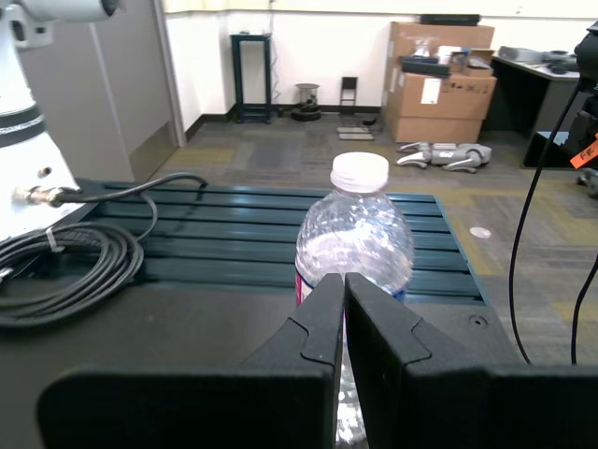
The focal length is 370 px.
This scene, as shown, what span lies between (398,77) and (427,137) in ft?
1.790

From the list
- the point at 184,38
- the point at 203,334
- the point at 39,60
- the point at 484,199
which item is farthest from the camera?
the point at 184,38

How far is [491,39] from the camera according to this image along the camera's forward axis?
9.942ft

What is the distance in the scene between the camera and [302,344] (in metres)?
0.062

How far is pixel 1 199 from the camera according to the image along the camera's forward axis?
0.429 metres

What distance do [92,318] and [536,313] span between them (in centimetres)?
164.7

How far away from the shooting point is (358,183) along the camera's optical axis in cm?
17.3

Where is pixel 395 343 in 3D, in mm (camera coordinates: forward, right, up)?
(63, 15, -21)

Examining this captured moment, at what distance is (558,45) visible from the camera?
10.585 ft

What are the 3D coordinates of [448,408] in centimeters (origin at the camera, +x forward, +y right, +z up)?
(4.4, 1.7, -2.2)

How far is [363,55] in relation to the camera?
10.964ft

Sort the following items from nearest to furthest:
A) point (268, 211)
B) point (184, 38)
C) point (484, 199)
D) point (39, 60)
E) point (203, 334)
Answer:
point (203, 334) < point (268, 211) < point (39, 60) < point (484, 199) < point (184, 38)

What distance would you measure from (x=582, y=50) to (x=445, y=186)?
2141mm

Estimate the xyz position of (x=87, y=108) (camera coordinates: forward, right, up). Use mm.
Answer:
(1719, -1052, 555)

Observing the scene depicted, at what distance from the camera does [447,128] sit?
3007mm

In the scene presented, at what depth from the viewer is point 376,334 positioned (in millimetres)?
71

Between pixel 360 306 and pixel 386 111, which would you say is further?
pixel 386 111

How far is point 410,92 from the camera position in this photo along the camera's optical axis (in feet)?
9.357

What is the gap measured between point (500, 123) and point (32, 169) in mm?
3645

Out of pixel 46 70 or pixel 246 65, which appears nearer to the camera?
pixel 46 70

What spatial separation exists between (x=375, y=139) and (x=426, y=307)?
294.3 centimetres

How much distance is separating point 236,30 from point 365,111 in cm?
141.1

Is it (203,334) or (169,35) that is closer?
(203,334)
